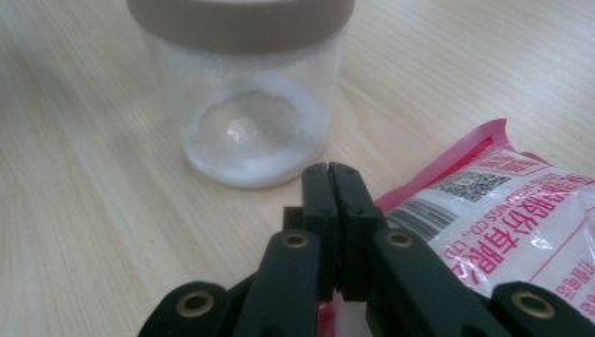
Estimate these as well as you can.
closest to lens, point (x=137, y=317) or point (x=353, y=276): point (x=353, y=276)
lens-to-point (x=48, y=182) distance (cm): 14
depth at point (x=552, y=159) (cm): 18
point (x=218, y=255) observed depth (cm): 13
depth to point (x=22, y=61) (cm): 19
